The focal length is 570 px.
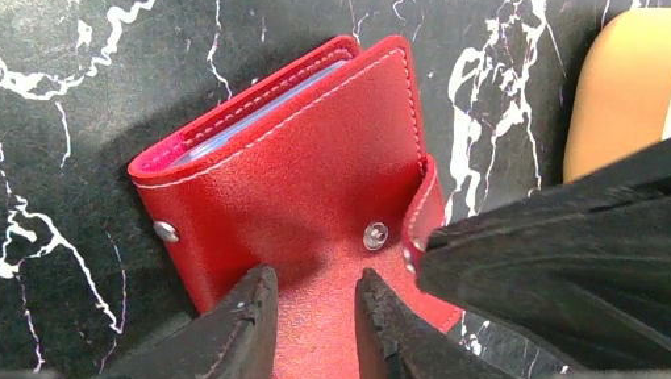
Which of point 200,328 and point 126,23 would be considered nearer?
point 200,328

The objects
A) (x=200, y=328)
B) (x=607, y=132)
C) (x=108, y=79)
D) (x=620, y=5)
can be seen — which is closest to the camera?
(x=200, y=328)

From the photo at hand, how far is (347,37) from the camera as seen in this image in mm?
158

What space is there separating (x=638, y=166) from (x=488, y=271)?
0.124 ft

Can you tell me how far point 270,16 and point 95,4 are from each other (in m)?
0.044

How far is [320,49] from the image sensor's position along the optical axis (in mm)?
152

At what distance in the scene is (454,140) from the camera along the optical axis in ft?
0.683

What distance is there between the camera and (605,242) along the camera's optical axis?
10.5 centimetres

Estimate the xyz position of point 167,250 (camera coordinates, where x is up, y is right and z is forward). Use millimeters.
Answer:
(-15, -41, 137)

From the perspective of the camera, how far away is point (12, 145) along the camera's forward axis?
11.1cm

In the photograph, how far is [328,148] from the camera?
0.143m

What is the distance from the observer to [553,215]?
119 mm

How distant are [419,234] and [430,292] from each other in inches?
0.94

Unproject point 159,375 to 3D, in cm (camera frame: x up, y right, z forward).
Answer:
(-2.5, -2.4, 7.6)

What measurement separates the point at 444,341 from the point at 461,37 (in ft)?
0.430

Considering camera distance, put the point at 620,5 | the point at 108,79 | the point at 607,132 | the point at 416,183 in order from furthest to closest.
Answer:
the point at 620,5
the point at 607,132
the point at 416,183
the point at 108,79

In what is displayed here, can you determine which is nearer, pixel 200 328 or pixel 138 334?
pixel 200 328

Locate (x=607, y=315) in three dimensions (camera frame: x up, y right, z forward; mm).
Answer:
(-27, 58, 121)

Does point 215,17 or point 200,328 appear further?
point 215,17

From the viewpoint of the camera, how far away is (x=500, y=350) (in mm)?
276

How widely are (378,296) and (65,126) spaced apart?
2.92 inches

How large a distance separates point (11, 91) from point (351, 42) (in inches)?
3.41

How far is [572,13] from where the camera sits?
243 mm
